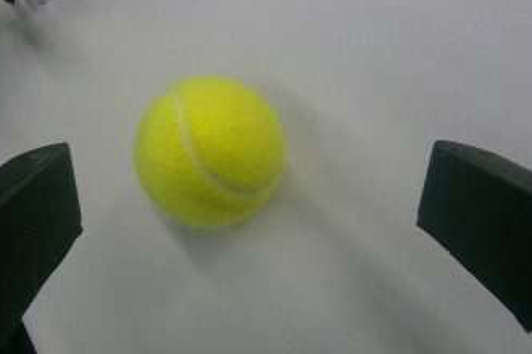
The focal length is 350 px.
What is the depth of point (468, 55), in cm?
17.1
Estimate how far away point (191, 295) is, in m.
0.165
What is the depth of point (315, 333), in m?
0.141
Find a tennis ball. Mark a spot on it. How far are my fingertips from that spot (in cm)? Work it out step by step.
Where the fingertips would meet: at (250, 187), depth ~ 11.2 cm
Tennis ball: at (208, 145), depth ~ 12.8 cm
Forward = object depth - fingertip depth = 12.8 - 11.2 = 1.6 cm
Right of the fingertips ~ -1.4 cm
Down from the fingertips ~ -1.4 cm
Straight-line distance = sqrt(forward**2 + right**2 + down**2) = sqrt(1.6**2 + (-1.4)**2 + (-1.4)**2) = 2.5 cm
